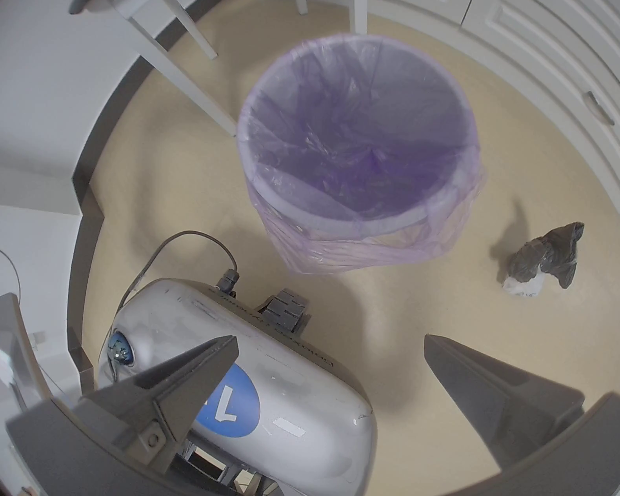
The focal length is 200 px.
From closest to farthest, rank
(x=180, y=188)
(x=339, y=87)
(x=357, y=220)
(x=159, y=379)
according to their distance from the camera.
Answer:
(x=159, y=379) → (x=357, y=220) → (x=339, y=87) → (x=180, y=188)

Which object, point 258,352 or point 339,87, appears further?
point 339,87

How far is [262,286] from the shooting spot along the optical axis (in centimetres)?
43.4

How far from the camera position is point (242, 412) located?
0.544 feet

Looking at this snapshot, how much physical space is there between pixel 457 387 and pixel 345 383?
0.159 m

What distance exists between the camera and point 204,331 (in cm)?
18.7

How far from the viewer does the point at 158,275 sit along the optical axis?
1.665ft

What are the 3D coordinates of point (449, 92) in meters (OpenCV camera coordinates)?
(0.134, -0.151, 0.139)

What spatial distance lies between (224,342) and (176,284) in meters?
0.185

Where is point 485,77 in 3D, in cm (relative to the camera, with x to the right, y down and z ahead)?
(45.8, -45.2, 31.1)

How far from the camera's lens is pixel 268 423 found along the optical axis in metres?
0.159

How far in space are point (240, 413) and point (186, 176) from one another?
54.1cm

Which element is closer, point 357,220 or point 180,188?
point 357,220

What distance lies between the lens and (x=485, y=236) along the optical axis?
0.335 meters

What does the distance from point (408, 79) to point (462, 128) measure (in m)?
0.083

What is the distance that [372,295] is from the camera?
15.28 inches

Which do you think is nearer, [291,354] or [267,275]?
[291,354]

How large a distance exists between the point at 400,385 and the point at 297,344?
0.321 metres

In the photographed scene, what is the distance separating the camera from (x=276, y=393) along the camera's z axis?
6.60 inches

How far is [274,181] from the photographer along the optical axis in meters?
0.173

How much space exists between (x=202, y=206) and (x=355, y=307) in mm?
427

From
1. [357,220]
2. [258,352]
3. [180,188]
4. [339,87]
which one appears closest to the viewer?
[357,220]

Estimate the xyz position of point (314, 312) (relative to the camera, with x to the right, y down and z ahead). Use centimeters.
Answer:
(0.9, 13.4, 41.4)
